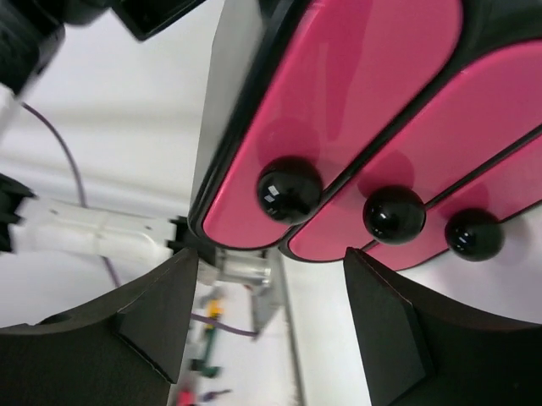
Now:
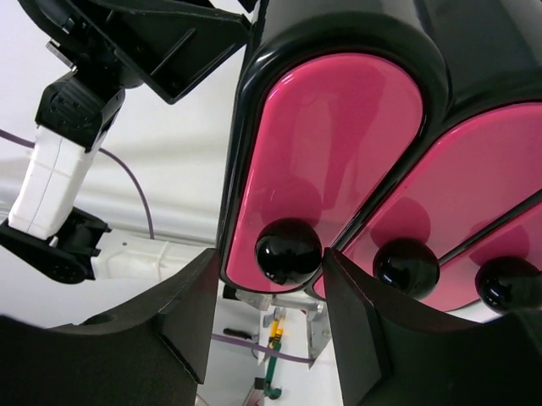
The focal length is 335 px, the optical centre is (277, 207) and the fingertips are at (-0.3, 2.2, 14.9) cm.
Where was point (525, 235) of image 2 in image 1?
[486, 191]
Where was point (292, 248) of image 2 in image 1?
[297, 186]
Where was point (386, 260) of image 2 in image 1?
[378, 206]
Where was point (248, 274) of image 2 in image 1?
[229, 226]
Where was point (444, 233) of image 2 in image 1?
[430, 180]
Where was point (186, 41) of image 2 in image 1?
out of view
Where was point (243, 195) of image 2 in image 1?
[248, 131]
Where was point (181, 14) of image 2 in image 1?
out of view
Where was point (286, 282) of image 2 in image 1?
[283, 220]
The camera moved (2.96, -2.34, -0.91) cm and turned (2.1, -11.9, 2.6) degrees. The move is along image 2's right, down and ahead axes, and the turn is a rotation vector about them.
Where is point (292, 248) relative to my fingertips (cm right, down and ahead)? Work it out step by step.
In image 1: (297, 186)
Lens distortion: small
Without the rotation = (297, 186) rotated by (-2.1, 11.9, -2.6) degrees = (368, 195)
Shift in x = 368 - 292 = 76 px
Pixels from centre = 368 - 277 = 91 px
Depth = (focal length * move right - pixels from centre * move ahead) / shift = (335 * 2.96 - 91 * (-0.91)) / 76 = (991.6 - (-82.81)) / 76 = 1074.41 / 76 = 14.1 cm
Right of the camera = (x - centre x) * depth / focal length = (292 - 277) * 14.1 / 335 = 0.6 cm
Down from the camera = (y - centre y) * depth / focal length = (248 - 207) * 14.1 / 335 = 1.7 cm
From the fingertips = (right, down, depth) - fingertips = (0.6, 1.7, 14.1) - (-0.3, 2.2, 14.9) = (0.9, -0.5, -0.8) cm
Would the fingertips close on that exact spot? yes
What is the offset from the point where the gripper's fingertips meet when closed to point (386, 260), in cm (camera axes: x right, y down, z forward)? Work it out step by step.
In image 1: (378, 206)
Lens distortion: small
Without the rotation = (378, 206) rotated by (-2.1, 11.9, -2.6) degrees = (460, 212)
Shift in x = 460 - 386 = 74 px
Pixels from centre = 460 - 277 = 183 px
Depth = (focal length * move right - pixels from centre * move ahead) / shift = (335 * 2.96 - 183 * (-0.91)) / 74 = (991.6 - (-166.53)) / 74 = 1158.13 / 74 = 15.7 cm
Right of the camera = (x - centre x) * depth / focal length = (386 - 277) * 15.7 / 335 = 5.1 cm
Down from the camera = (y - centre y) * depth / focal length = (260 - 207) * 15.7 / 335 = 2.5 cm
From the fingertips = (right, down, depth) - fingertips = (5.1, 2.5, 15.7) - (-0.3, 2.2, 14.9) = (5.4, 0.3, 0.8) cm
Would the fingertips close on that exact spot? no
